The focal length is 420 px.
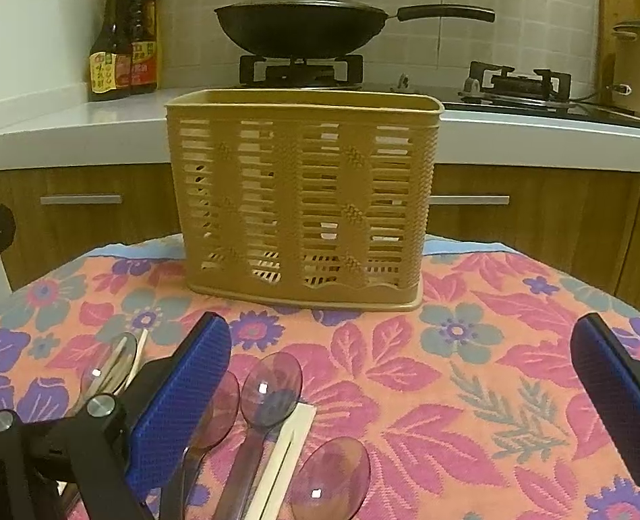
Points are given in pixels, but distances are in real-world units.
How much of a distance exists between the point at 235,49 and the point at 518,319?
3.017 feet

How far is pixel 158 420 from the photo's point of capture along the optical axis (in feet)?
0.252

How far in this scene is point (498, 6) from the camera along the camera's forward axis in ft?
2.699

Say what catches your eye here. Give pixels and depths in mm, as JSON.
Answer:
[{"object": "kitchen counter", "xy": [541, 134], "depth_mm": 408}, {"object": "wok", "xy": [304, 26], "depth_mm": 561}]

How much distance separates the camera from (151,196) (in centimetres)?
48.0

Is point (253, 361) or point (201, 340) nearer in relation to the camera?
point (201, 340)

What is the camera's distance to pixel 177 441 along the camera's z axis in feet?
0.274

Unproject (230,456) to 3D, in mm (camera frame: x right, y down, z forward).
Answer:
(-49, 100, 193)

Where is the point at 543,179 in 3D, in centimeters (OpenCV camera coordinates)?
(27.0, -9.5, 44.4)

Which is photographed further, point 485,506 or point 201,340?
point 485,506

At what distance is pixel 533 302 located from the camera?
0.293 meters

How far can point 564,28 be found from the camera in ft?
2.711

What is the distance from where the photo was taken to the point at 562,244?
49.4 centimetres

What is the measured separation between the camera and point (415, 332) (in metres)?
0.276

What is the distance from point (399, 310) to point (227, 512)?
7.39 inches

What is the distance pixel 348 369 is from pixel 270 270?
0.304 ft

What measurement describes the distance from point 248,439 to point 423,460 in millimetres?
89

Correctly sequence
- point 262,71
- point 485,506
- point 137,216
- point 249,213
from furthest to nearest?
point 262,71 → point 137,216 → point 249,213 → point 485,506
